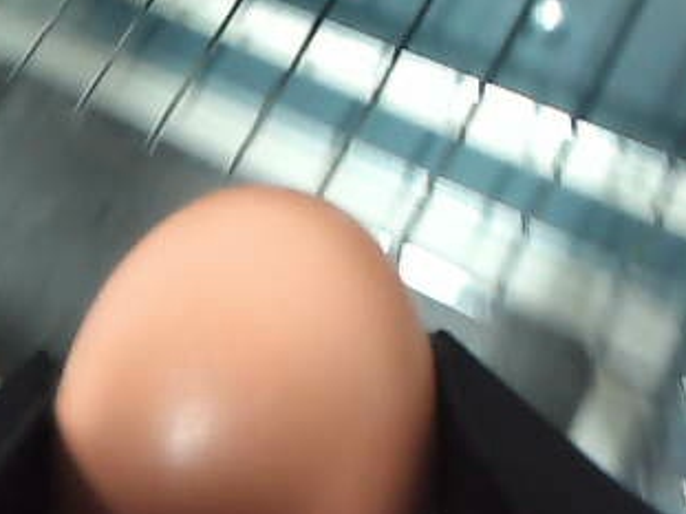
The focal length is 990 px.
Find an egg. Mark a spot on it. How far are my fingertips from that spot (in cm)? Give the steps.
Where the fingertips would meet: at (243, 374), depth ~ 12.3 cm
Egg: at (245, 393), depth ~ 9.3 cm
Forward = object depth - fingertip depth = 9.3 - 12.3 = -3.0 cm
Right of the fingertips ~ 0.0 cm
Down from the fingertips ~ -0.5 cm
Total distance = sqrt(forward**2 + right**2 + down**2) = sqrt((-3.0)**2 + 0.0**2 + (-0.5)**2) = 3.0 cm
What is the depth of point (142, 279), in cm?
10.7
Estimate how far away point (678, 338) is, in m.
0.28
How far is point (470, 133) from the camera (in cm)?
28.1
